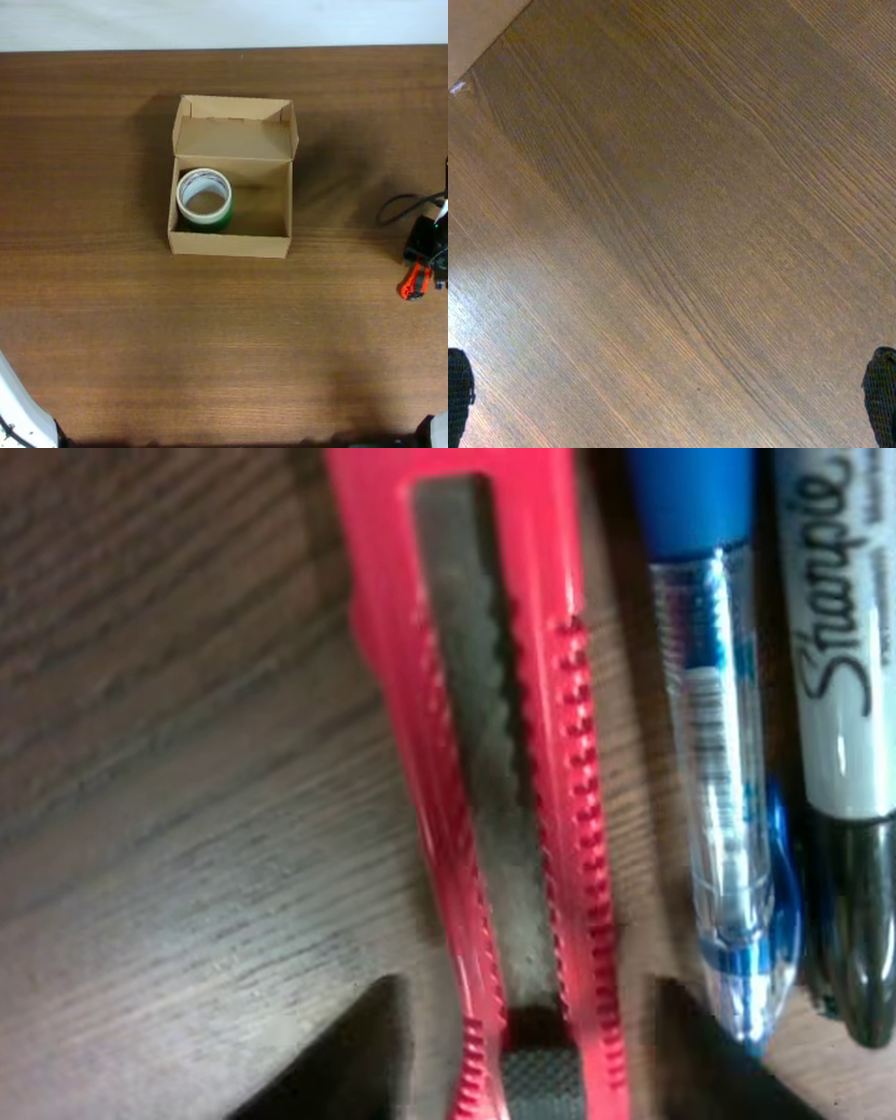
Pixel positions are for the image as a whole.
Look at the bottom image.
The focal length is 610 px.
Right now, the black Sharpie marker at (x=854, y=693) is 6.4 cm from the gripper tips.
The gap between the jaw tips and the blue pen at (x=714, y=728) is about 5.1 cm.
